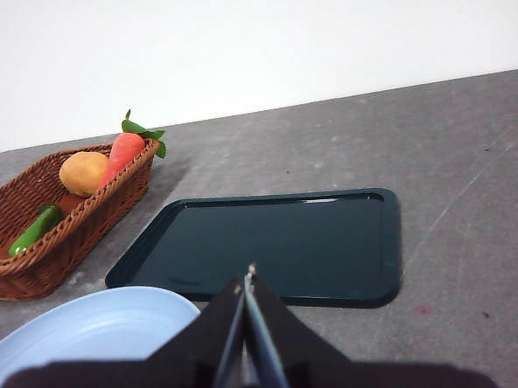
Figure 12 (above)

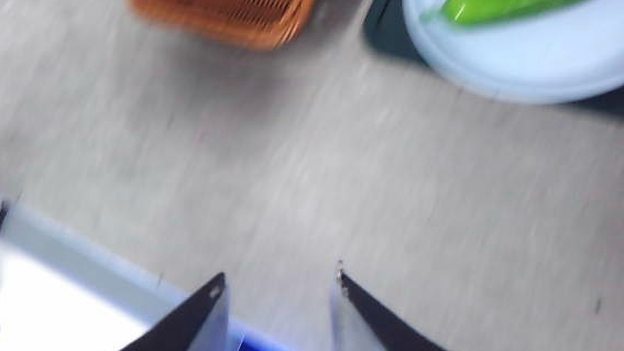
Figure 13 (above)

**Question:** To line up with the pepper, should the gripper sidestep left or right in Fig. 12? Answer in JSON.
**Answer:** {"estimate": "left"}

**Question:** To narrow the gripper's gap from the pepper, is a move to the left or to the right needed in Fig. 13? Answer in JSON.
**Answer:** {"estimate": "right"}

